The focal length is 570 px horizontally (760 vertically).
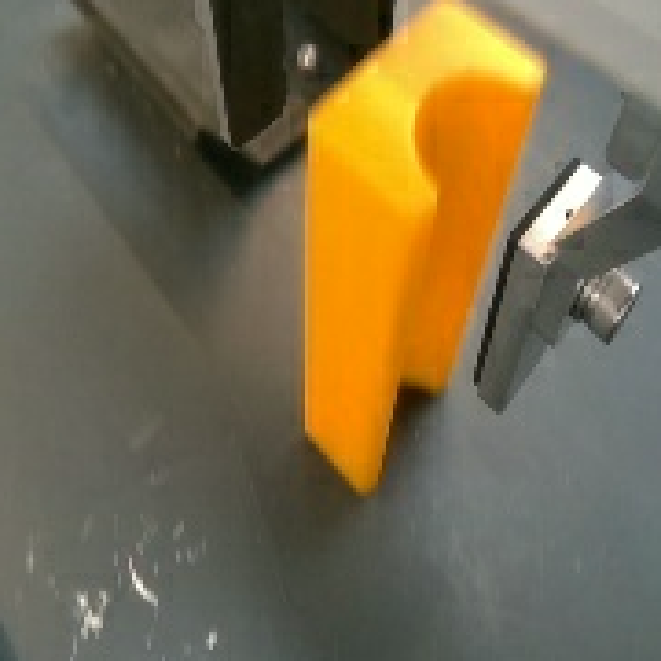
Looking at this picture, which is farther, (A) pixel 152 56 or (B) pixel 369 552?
(A) pixel 152 56

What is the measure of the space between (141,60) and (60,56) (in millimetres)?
83

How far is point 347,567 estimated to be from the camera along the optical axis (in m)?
0.176

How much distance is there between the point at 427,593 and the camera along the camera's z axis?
17.4 centimetres

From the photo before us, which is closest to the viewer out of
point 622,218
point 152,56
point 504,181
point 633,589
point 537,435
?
point 622,218

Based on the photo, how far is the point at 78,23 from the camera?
0.927 ft

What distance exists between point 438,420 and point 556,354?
0.167ft

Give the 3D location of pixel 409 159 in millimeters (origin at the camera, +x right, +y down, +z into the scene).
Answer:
(15, -24, 109)

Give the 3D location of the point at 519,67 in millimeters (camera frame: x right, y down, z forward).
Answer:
(41, -42, 122)

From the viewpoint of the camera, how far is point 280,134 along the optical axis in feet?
0.805

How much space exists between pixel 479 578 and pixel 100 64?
23.6cm

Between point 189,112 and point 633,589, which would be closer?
point 633,589

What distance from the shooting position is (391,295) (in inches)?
4.73

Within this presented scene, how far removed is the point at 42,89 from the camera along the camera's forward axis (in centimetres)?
26.2

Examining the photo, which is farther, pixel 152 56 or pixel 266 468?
pixel 152 56

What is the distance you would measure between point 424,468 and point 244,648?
7.1cm

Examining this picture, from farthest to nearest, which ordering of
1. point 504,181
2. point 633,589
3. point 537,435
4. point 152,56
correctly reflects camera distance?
point 152,56
point 537,435
point 633,589
point 504,181

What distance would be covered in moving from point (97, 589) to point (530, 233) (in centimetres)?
14.3

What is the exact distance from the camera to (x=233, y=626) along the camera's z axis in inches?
6.59

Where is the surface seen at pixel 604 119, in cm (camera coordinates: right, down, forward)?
(13.0, -7.5, 26.9)

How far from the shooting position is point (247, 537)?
17.9cm

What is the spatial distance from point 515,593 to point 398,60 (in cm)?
12.4

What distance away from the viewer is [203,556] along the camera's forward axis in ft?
0.576
